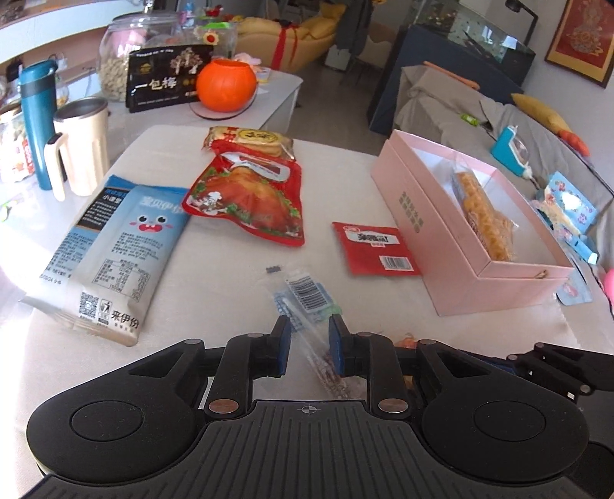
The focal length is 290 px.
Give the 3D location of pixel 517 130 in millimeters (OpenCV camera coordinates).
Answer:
(1244, -727, 1245)

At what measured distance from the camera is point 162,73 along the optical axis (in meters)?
0.540

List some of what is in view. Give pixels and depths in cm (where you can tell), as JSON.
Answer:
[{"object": "clear barcode packet", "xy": [305, 296]}, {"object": "cracker pack", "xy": [250, 140], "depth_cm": 27.9}, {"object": "cream mug", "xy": [83, 146], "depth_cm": 28.4}, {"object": "blue-white bag", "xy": [123, 246], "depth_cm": 16.0}, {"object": "white table", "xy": [230, 284], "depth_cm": 18.3}, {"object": "open pink box", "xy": [422, 230], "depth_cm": 23.9}]

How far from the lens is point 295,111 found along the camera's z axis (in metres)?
1.833

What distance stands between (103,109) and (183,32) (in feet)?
1.542

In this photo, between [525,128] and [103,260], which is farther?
[525,128]

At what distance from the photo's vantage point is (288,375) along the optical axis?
0.491 feet

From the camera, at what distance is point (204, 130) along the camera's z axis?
0.312m

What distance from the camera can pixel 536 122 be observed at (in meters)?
1.098

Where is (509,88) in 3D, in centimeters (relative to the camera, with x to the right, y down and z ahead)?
(141.9, -116.3, 139.6)

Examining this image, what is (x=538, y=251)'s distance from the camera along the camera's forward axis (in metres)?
0.275

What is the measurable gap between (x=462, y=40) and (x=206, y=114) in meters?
1.983

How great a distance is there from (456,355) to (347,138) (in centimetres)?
183.6

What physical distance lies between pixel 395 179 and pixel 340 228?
0.096m

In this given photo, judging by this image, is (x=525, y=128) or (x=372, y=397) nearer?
(x=372, y=397)

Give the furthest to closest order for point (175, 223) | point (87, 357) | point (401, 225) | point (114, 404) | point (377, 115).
1. point (377, 115)
2. point (401, 225)
3. point (175, 223)
4. point (87, 357)
5. point (114, 404)

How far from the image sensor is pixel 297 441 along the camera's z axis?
0.050m

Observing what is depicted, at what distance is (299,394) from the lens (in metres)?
0.145
